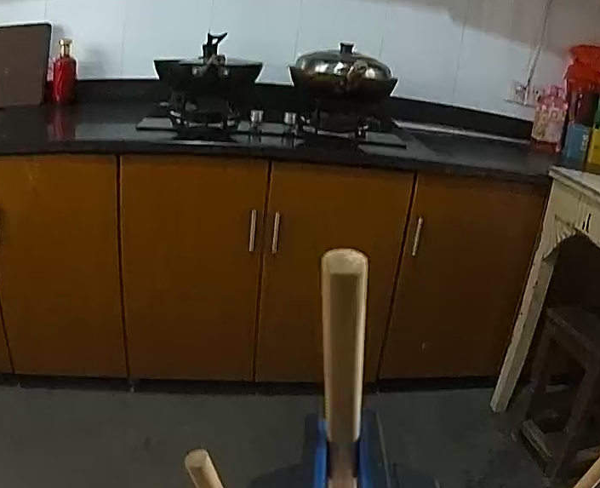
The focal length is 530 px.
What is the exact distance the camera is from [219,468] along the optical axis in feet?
4.042

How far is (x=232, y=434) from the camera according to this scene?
1.357 m

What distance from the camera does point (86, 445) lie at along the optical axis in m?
1.236

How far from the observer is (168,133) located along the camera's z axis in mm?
1296

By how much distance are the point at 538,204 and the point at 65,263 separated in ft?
4.339

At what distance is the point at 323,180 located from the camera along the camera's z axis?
1305 mm

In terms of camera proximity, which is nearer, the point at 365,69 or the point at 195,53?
the point at 365,69

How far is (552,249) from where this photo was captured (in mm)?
1311

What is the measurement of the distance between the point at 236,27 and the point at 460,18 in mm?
791

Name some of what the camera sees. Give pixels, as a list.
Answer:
- long round light-wood chopstick (345, 393)

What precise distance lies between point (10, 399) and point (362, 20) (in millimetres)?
1668

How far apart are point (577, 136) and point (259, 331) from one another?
1348mm

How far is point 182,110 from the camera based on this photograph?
4.760 feet

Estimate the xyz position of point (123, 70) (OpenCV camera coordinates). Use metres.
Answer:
(-0.605, -0.602, 1.657)

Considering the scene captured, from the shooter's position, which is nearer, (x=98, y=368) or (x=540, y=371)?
(x=540, y=371)

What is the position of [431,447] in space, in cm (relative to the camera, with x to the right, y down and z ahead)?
(36.8, 56.8, 135.7)

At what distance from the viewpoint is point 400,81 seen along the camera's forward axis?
178.2 centimetres

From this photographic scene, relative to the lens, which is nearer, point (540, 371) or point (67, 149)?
point (67, 149)
